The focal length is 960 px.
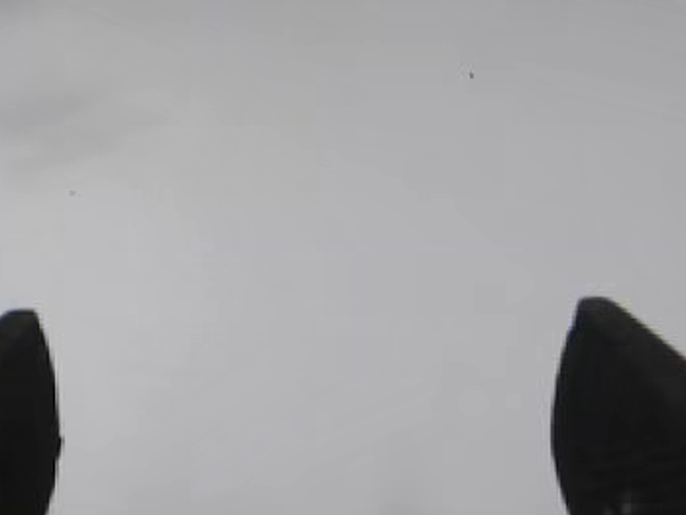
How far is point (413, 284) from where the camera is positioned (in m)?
0.32

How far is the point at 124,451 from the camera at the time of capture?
30.4cm

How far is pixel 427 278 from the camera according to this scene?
320 millimetres

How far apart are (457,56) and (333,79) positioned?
46 mm

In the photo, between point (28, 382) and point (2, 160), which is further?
point (2, 160)

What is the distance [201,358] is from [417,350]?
0.228 feet

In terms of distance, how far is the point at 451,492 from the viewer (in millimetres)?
300

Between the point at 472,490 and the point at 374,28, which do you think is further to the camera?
the point at 374,28

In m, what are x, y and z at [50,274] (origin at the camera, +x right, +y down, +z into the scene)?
(-0.097, 0.005, 0.320)

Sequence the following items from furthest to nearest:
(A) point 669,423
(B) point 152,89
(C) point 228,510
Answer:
1. (B) point 152,89
2. (C) point 228,510
3. (A) point 669,423

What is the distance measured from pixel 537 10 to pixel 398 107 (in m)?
0.07

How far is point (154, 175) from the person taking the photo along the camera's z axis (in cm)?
33.0

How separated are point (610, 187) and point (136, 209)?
16.1 centimetres

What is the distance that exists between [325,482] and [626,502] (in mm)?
205

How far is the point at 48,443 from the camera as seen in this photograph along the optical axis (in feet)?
0.39

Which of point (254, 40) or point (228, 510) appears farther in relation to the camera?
point (254, 40)

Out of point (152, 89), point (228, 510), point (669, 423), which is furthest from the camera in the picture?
point (152, 89)

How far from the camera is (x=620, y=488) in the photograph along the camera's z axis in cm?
10.5

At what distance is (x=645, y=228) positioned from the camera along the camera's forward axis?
12.79 inches

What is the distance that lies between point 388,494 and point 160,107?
0.499ft

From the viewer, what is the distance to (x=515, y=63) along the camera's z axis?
1.124 ft

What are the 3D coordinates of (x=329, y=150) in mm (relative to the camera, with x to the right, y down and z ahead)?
(-5, -37, 333)

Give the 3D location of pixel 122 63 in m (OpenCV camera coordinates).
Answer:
(-0.079, -0.070, 0.342)
